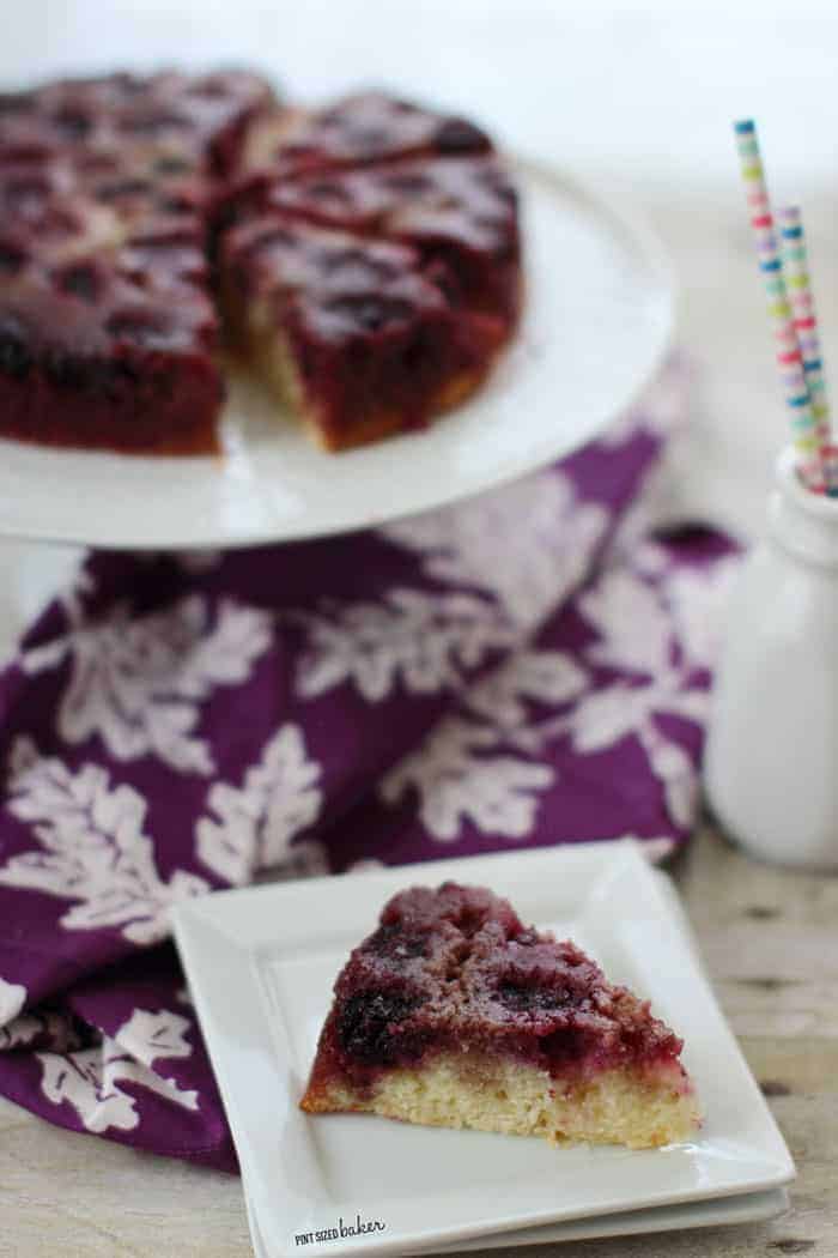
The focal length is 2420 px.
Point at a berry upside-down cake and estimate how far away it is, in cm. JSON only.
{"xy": [497, 1033], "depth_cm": 57.3}
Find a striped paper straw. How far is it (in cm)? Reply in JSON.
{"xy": [779, 309], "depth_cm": 64.2}
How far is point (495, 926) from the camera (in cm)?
60.0
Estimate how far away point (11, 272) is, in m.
0.765
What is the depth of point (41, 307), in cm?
74.2
